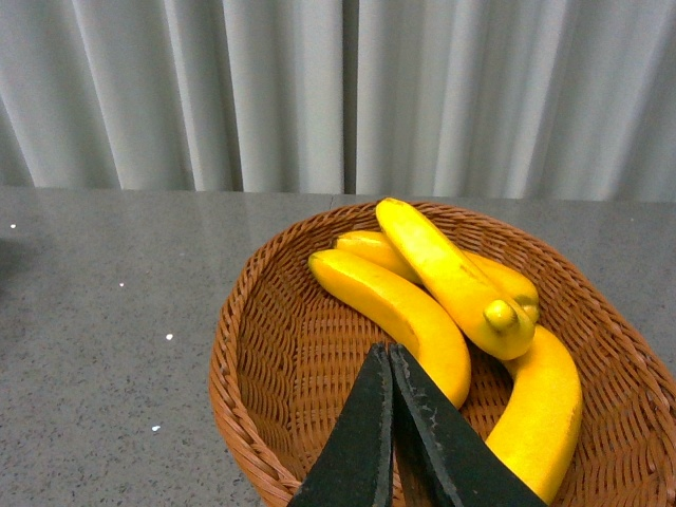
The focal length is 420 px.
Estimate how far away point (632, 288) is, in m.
0.410
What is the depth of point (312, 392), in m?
0.284
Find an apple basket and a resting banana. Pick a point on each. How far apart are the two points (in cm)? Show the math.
Apple basket: at (289, 345), depth ~ 32.1 cm
Resting banana: at (491, 319), depth ~ 22.4 cm
Difference across the image ~ 12.3 cm
Depth difference = 32.1 - 22.4 = 9.7 cm
Total distance = sqrt(difference across the image**2 + depth difference**2) = sqrt(12.3**2 + 9.7**2) = 15.7 cm
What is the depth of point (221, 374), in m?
0.222
